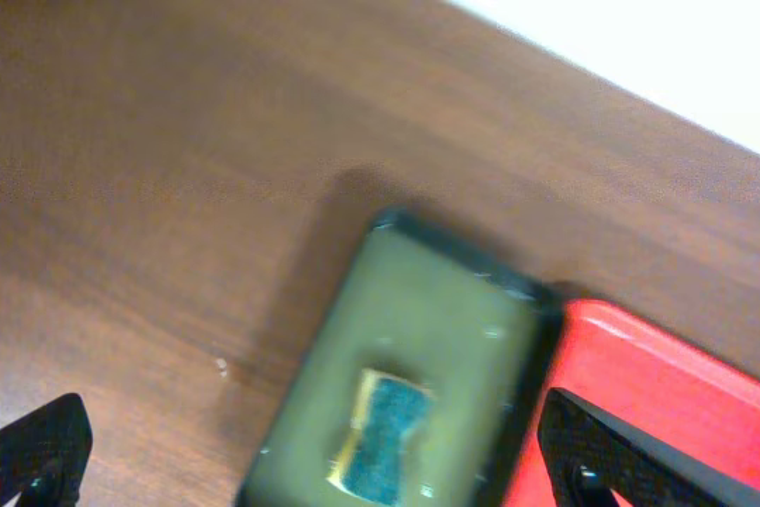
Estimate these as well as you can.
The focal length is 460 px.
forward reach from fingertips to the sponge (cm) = 19.8
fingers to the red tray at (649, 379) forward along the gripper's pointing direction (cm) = 25.3
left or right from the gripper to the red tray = right
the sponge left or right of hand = right
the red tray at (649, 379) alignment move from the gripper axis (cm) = 30.4 right, 21.4 down
